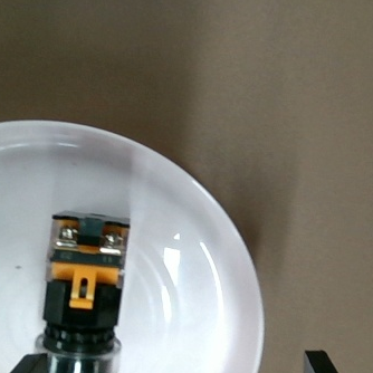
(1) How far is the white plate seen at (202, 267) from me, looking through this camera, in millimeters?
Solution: It's roughly 196 mm from the lens.
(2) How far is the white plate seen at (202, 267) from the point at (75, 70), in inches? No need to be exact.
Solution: Roughly 4 in in a straight line.
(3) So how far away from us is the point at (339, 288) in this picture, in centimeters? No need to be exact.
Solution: The depth is 21 cm.
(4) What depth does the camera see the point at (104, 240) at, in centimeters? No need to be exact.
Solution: Its depth is about 16 cm.
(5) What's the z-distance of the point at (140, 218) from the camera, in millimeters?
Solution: It's roughly 192 mm from the lens.
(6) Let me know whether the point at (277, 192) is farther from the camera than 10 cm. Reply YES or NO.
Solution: YES
